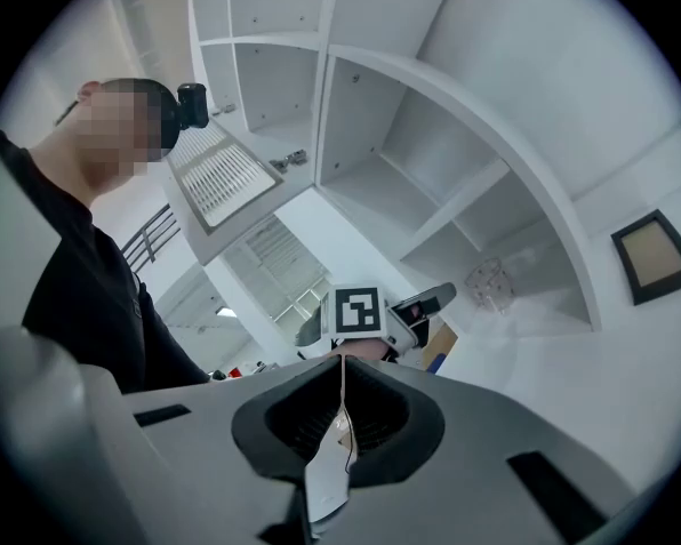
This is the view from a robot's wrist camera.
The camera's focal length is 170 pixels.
> Looking at this photo, would you say pixel column 242, row 231 is nearer to the camera than pixel column 263, row 231? (yes/no)
yes
> Depth to pixel column 424, row 158, please.
approx. 37.1 cm
> Tell me: pixel column 377, row 339 or pixel column 323, row 257, which is nearer the camera?
pixel column 377, row 339
